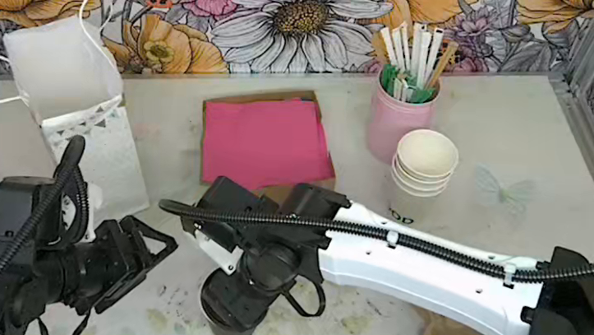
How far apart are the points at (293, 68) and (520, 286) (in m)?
0.836
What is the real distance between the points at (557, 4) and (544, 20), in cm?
4.0
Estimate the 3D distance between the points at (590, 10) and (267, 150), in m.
0.662
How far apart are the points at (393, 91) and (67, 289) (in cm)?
58.1
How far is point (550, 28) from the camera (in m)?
1.196
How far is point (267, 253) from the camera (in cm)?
57.2
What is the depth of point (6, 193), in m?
0.572
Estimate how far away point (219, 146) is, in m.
1.087
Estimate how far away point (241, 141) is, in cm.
109.3
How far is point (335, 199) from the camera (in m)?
0.579
